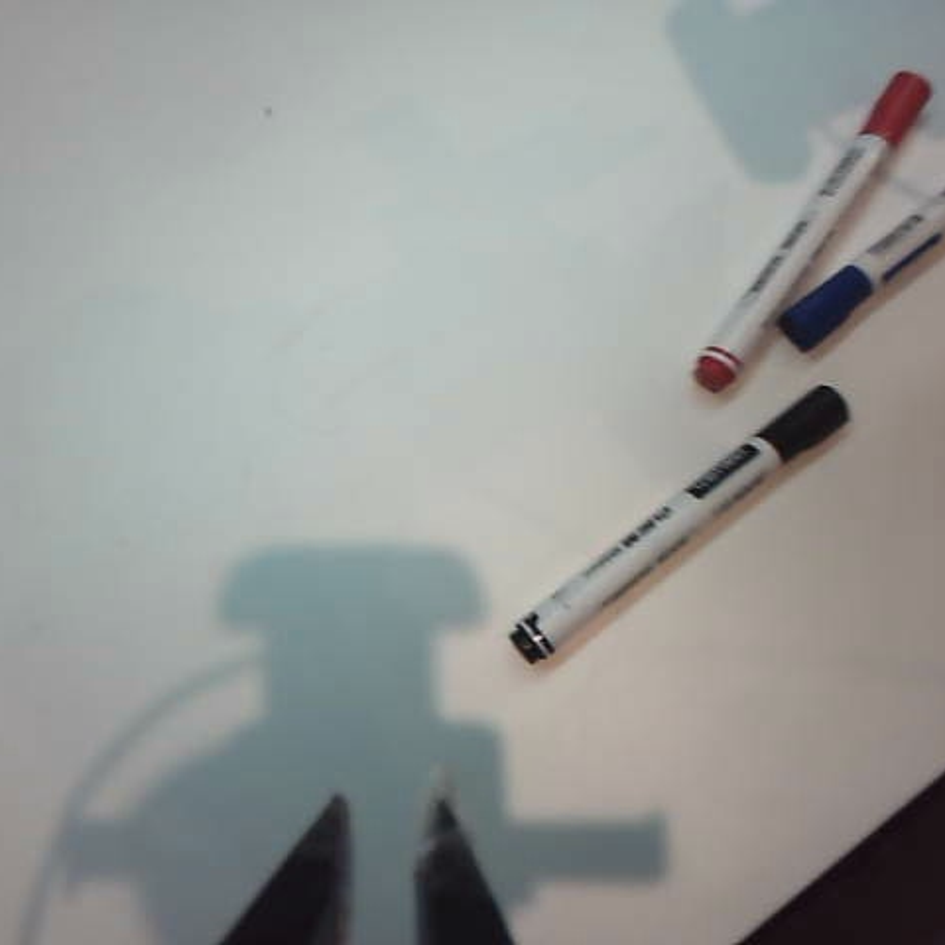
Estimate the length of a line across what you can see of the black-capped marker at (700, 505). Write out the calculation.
Physical size: about 14.4 cm
Edges: (517, 649), (839, 396)
Apparent size = sqrt((839 - 517)^2 + (649 - 396)^2) = 410 px
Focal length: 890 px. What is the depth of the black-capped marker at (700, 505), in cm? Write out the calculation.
Depth = focal length * physical size / apparent size = 890 * 14.4 / 410 = 31.3 cm
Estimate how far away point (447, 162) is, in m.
0.354
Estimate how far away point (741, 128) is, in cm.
35.2
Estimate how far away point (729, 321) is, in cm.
33.0
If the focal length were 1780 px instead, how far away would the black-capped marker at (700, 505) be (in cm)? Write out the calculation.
Depth = focal length * physical size / apparent size = 1780 * 14.4 / 410 = 62.5 cm
